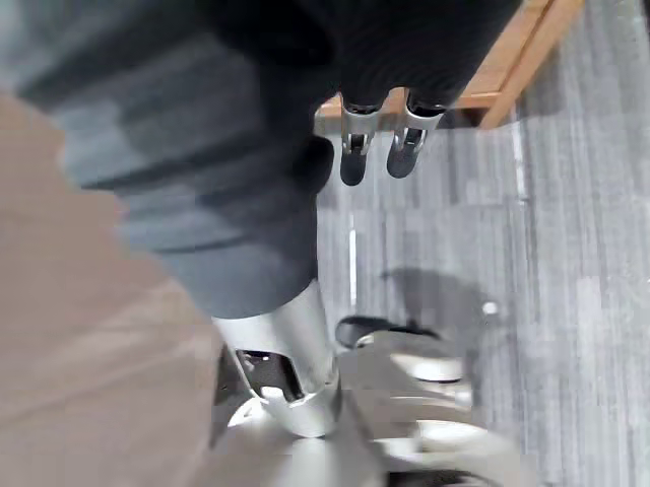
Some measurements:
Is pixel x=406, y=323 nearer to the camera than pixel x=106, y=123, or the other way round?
pixel x=106, y=123
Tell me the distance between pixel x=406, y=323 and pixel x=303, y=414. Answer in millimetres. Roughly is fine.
518 millimeters
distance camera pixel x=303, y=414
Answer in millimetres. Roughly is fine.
105 millimeters
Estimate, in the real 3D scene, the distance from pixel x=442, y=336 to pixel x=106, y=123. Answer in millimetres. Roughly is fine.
616 millimeters
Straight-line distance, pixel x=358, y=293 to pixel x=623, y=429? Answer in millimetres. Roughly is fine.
513 millimeters
